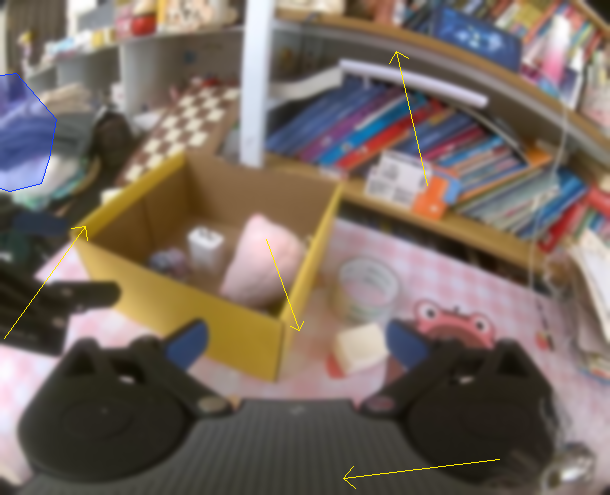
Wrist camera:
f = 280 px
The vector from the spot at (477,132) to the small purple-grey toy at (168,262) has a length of 0.505 m.
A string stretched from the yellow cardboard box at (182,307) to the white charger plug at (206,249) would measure 0.118 m.
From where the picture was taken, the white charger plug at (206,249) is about 0.329 m away.
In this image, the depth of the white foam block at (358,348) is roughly 0.277 m.
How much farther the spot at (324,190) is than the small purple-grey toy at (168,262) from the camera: 0.063 m.
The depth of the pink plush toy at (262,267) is 0.266 m.
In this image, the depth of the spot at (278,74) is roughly 0.495 m.
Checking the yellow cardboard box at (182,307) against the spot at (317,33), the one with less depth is the yellow cardboard box at (182,307).
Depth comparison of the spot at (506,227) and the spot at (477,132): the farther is the spot at (506,227).
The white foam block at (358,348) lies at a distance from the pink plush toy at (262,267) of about 0.129 m.
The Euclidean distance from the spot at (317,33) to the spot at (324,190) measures 0.334 m.
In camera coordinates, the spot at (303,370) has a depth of 0.283 m.
